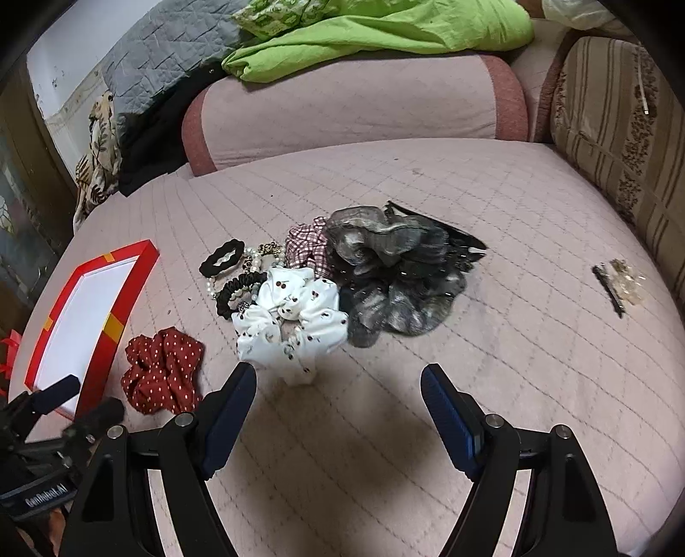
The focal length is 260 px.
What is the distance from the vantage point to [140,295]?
0.27m

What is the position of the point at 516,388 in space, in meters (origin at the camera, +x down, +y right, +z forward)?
(0.064, 0.124, 0.144)

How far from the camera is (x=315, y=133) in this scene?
45.1 centimetres

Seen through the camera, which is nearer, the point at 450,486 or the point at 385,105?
the point at 450,486

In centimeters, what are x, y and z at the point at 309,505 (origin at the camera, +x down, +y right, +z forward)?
(13.0, -1.8, 12.5)

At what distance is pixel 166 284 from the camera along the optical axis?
27.5 centimetres

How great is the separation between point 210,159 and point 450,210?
521 mm

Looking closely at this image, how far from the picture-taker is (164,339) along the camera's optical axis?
187mm

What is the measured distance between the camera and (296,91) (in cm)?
39.4

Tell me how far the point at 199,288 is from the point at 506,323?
0.30 meters

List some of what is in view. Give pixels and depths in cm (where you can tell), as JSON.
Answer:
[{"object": "grey scrunchie", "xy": [394, 274], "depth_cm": 17.1}, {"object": "checked scrunchie", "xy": [306, 247], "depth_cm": 22.5}, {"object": "striped cushion", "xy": [621, 116]}, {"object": "pink quilted bed cover", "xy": [492, 202], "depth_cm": 26.2}, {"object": "black coiled tie", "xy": [235, 285]}, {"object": "black hair tie", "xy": [221, 257]}]

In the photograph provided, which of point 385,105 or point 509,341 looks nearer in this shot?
point 509,341

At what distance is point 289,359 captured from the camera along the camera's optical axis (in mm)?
166

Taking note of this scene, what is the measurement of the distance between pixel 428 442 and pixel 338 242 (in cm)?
14.0

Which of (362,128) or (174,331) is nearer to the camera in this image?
(174,331)

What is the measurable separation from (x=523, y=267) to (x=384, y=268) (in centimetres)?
14.8

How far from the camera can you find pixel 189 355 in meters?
0.19

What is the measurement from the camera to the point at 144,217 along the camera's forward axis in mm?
428
